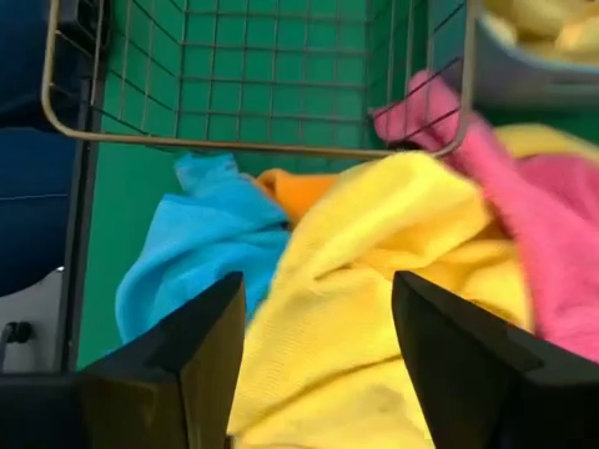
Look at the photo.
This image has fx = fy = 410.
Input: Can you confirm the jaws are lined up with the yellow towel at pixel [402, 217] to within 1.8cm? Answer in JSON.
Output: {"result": false}
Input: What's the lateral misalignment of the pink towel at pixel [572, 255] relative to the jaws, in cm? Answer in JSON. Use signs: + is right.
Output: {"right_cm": 14.3}
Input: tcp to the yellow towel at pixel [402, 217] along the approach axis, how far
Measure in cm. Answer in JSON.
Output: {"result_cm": 7.6}
